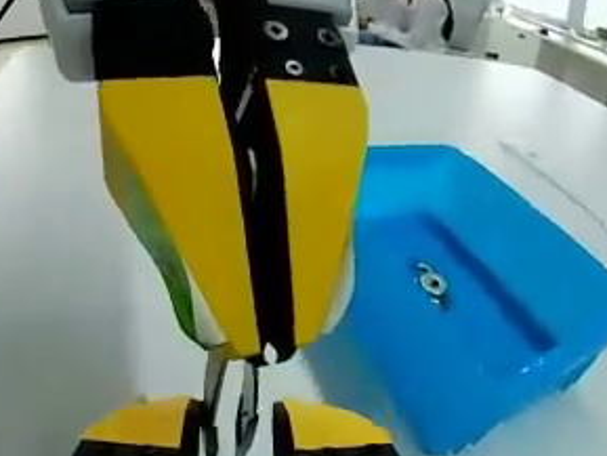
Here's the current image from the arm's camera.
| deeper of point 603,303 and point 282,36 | Point 603,303. |
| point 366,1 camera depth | 232.7 centimetres. |
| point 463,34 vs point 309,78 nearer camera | Point 309,78. |
